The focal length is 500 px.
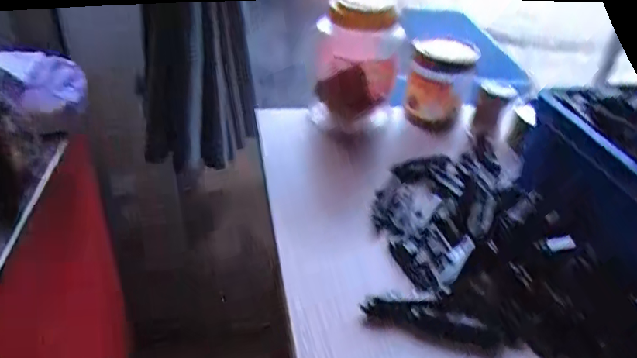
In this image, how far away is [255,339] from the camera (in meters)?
1.130

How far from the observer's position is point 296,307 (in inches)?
18.64

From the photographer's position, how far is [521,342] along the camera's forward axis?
418mm

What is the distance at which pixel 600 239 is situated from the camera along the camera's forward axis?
47.6 cm

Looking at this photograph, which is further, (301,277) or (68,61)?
(68,61)

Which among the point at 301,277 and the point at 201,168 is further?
the point at 201,168

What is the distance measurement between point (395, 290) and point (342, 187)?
0.303m

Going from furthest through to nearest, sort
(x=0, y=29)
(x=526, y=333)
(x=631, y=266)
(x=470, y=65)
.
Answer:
(x=470, y=65), (x=0, y=29), (x=631, y=266), (x=526, y=333)

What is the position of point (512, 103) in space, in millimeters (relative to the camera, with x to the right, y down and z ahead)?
(265, -103, 688)

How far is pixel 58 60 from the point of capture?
630 millimetres

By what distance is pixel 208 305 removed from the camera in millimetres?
1166

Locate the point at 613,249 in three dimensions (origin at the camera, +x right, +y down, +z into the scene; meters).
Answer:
(0.278, 0.066, 0.475)

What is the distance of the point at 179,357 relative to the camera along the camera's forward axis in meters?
1.181

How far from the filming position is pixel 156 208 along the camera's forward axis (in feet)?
3.703

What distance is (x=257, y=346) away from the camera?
3.719 feet

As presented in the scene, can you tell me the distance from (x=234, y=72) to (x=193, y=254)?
0.410 metres

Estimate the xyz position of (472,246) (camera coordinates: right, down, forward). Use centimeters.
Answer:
(14.4, 6.4, 47.3)

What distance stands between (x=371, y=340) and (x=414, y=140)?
389 mm

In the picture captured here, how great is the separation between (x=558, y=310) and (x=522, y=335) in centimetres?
4.8

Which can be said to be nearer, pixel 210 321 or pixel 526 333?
pixel 526 333

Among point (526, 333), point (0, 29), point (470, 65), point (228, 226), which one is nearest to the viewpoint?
point (526, 333)

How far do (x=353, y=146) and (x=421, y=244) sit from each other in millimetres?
285

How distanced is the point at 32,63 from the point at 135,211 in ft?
1.910
